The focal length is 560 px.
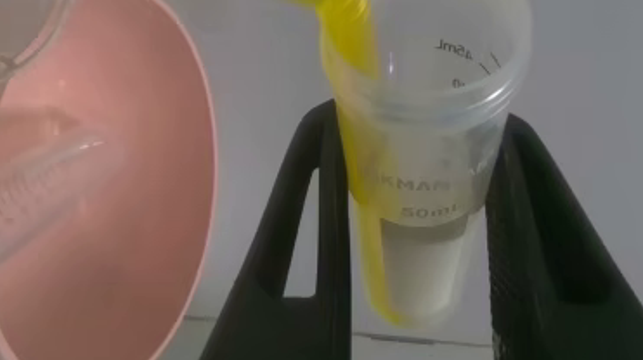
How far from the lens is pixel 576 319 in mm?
74

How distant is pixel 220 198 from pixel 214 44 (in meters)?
0.102

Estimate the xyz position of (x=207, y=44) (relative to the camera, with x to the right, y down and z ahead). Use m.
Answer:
(-0.065, -0.078, 0.324)

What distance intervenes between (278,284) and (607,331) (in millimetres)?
46

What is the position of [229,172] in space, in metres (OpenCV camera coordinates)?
(-0.057, -0.005, 0.361)

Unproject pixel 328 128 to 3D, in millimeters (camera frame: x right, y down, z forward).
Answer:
(2, -11, 116)

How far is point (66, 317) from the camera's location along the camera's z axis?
229mm

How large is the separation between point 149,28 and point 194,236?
0.095 m

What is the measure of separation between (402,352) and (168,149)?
0.229m

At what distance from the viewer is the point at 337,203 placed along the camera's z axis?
0.101m

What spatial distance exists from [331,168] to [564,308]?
1.93 inches

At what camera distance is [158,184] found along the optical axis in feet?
0.890

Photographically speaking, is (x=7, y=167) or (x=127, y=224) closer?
(x=7, y=167)

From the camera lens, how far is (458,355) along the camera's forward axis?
0.394 metres

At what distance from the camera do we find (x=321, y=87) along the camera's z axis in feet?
1.053

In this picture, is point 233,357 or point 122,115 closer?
point 233,357

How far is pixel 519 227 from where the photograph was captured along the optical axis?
90mm

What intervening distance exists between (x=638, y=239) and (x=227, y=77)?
10.38 inches

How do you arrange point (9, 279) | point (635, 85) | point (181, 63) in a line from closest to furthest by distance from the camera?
1. point (9, 279)
2. point (181, 63)
3. point (635, 85)

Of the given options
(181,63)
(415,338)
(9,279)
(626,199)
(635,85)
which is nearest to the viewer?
(9,279)

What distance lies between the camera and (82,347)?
21.9 cm

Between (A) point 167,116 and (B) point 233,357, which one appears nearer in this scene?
(B) point 233,357

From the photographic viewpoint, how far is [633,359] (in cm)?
6.9
